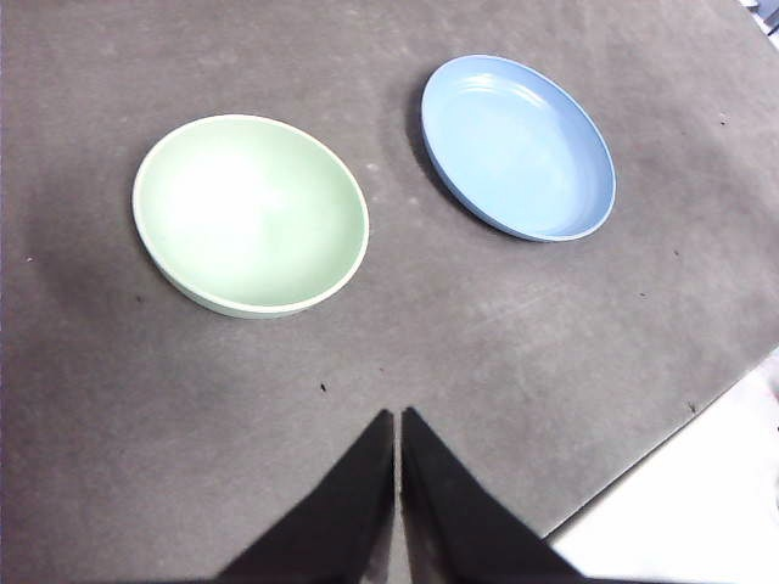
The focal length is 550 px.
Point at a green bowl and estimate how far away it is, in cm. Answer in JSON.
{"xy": [250, 213], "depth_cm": 38.4}
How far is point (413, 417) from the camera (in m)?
0.114
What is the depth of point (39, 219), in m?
0.333
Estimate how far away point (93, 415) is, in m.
0.300
